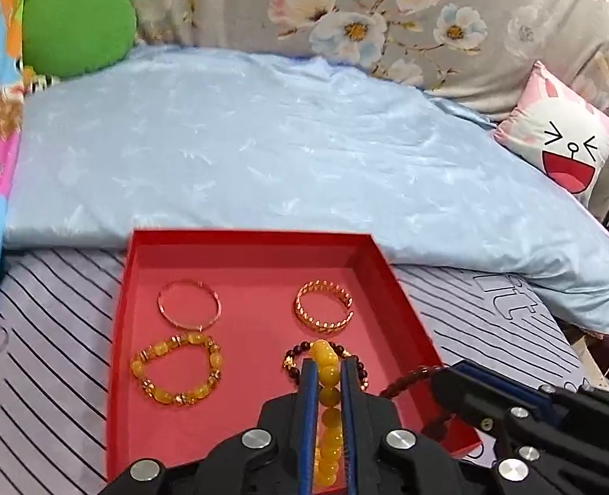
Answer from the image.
Q: Quick one: depth of the green cushion @ (76,28)?
A: Maybe 0.609 m.
Q: Kindly provide the distance between the surface at (175,321) and the pale blue quilt @ (269,155).
A: Approximately 0.283 m.
Q: Estimate how far from the lens the pale blue quilt @ (269,155) is.
A: Roughly 0.499 m.
Q: Compare the depth of the red tray @ (119,363) and the bunny cushion @ (563,149); which is closer to the camera?
A: That's the red tray.
Q: Find the depth of the surface at (117,374).
A: About 0.209 m from the camera.
